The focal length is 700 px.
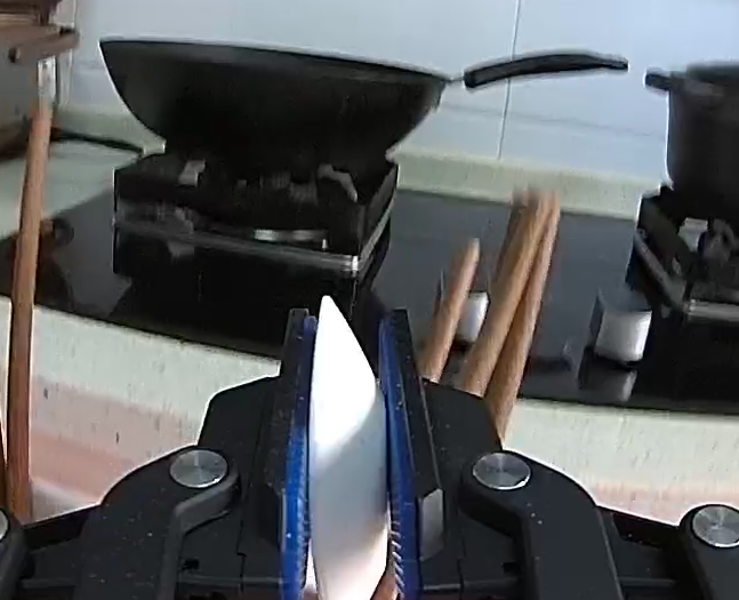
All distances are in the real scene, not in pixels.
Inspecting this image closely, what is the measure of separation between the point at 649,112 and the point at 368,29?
1.221 ft

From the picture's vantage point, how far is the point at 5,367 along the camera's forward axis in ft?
1.14

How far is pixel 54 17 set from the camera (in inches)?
34.09

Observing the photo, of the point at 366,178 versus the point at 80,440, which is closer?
the point at 80,440

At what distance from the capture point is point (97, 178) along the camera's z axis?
70.8 cm

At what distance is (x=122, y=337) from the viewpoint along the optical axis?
398 millimetres

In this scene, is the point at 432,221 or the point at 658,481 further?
the point at 432,221

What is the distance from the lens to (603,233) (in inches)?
28.23

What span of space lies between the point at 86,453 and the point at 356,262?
0.25 meters

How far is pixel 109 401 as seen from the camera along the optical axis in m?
0.34

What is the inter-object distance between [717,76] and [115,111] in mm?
759

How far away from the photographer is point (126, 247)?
20.56 inches

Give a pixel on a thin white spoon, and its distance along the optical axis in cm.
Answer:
[343,432], 10.0 cm

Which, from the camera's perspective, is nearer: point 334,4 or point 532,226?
point 532,226

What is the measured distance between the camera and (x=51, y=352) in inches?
14.47

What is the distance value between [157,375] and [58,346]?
2.51 inches

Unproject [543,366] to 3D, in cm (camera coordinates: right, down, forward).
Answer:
(10.5, 4.3, 42.3)

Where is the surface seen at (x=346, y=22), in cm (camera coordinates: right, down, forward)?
(-2.7, -34.1, 82.3)
